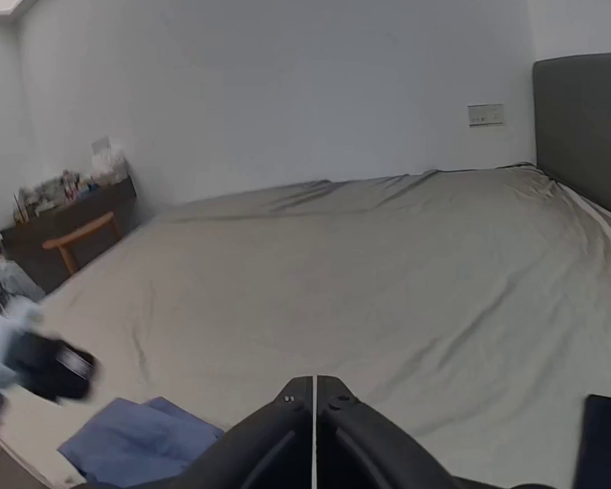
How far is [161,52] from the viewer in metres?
1.41

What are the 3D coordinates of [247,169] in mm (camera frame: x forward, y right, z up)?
(1616, -302, 394)

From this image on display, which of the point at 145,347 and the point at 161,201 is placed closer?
the point at 145,347

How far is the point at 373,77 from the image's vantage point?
1289 millimetres

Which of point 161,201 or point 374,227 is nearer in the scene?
point 374,227

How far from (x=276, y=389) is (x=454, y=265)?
479 mm

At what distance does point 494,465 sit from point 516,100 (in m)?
1.50

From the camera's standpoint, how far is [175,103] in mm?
1531

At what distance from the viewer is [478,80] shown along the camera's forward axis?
1.18m

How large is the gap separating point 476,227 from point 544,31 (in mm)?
1016

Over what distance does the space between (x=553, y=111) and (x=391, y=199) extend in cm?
79.5

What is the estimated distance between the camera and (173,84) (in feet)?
4.88

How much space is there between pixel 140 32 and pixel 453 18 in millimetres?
1624

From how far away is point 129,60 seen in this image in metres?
1.46

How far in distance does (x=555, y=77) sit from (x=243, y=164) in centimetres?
150.6

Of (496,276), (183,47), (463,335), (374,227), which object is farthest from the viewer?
(183,47)

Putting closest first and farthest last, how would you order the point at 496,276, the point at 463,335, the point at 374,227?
1. the point at 463,335
2. the point at 496,276
3. the point at 374,227

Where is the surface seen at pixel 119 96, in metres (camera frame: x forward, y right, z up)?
(1.573, -1.118, 0.884)

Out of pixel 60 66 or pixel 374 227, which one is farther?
pixel 60 66

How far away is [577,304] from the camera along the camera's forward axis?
1.503 ft

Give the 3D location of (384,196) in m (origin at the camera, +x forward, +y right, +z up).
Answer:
(1.191, 0.303, 0.183)

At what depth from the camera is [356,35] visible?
1.22 meters

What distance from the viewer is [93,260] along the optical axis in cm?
146.3
